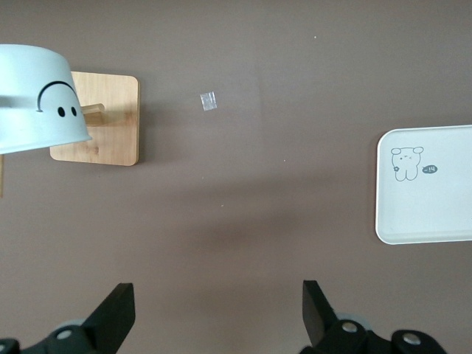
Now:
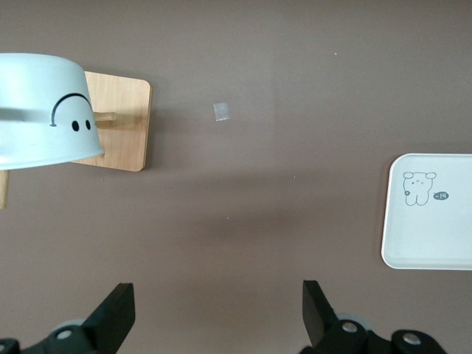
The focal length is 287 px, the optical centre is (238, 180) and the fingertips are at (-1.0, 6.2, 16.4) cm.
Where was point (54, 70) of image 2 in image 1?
[38, 59]
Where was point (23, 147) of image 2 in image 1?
[12, 132]
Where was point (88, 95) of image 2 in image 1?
[73, 85]
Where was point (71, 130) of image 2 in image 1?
[57, 116]
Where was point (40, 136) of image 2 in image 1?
[27, 121]
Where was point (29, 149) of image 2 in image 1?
[18, 134]
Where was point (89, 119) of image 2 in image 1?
[75, 106]
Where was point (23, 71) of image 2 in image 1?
[7, 60]
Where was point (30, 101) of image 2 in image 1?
[16, 88]
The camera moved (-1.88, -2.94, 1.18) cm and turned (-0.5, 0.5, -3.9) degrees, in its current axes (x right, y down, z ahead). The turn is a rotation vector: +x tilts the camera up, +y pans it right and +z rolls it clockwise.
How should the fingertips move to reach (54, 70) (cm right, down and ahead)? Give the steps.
In image 1: (38, 59)
Lens distortion: small
Corrected for the turn = (38, 59) rotated by (0.5, -0.5, 3.9) degrees = (42, 42)
Shift in y = 42 - 70 = -28 px
Pixels from centre = 42 - 180 = -138 px
Depth = (focal length * move down - pixels from centre * move ahead) / shift = (287 * (-2.94) - (-138) * 1.18) / (-28) = (-843.78 - (-162.84)) / (-28) = -680.94 / (-28) = 24.3 cm
Right of the camera = (x - centre x) * depth / focal length = (54 - 238) * 24.3 / 287 = -15.6 cm
Down from the camera = (y - centre y) * depth / focal length = (70 - 180) * 24.3 / 287 = -9.3 cm
From the fingertips = (right, down, depth) - fingertips = (-15.6, -9.3, 24.3) - (-1.0, 6.2, 16.4) = (-14.6, -15.5, 7.9) cm
Would the fingertips close on that exact spot? no
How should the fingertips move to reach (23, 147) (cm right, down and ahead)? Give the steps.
In image 1: (12, 132)
Lens distortion: small
Corrected for the turn = (12, 132) rotated by (0.5, -0.5, 3.9) degrees = (11, 114)
Shift in y = 114 - 147 = -33 px
Pixels from centre = 114 - 180 = -66 px
Depth = (focal length * move down - pixels from centre * move ahead) / shift = (287 * (-2.94) - (-66) * 1.18) / (-33) = (-843.78 - (-77.88)) / (-33) = -765.9 / (-33) = 23.2 cm
Right of the camera: about -17.6 cm
Down from the camera: about -2.6 cm
From the fingertips = (right, down, depth) - fingertips = (-17.6, -2.6, 23.2) - (-1.0, 6.2, 16.4) = (-16.6, -8.8, 6.8) cm
Would the fingertips close on that exact spot? no
